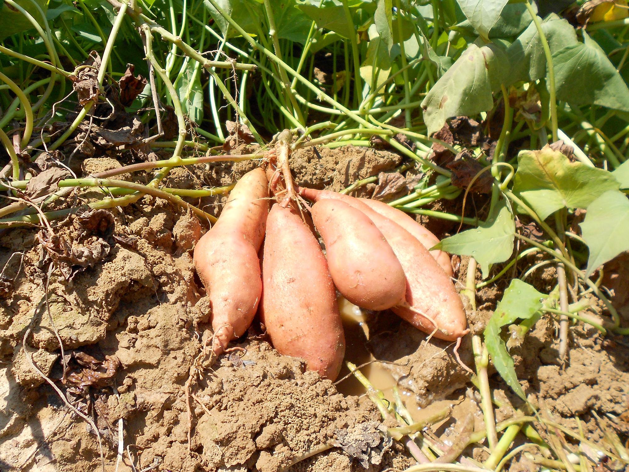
Operator: Give me the depth of the cluster of sweet potatoes located at (313, 277).
Robot: Approx. 0.512 m.
Operator: From this vantage point, how far off is the sweet potato leaf located at (504, 316)?
Robot: Approx. 0.451 m.
Operator: Would you say the sweet potato located at (234, 259) lies more than 1 m from where the camera is?
Robot: No.
Operator: Hey, which is nearer the camera, the spot at (440, 1) or the spot at (584, 181)?
Robot: The spot at (584, 181).
Operator: What depth would a depth sensor at the camera report for the spot at (316, 337)?
Robot: Approx. 0.488 m.
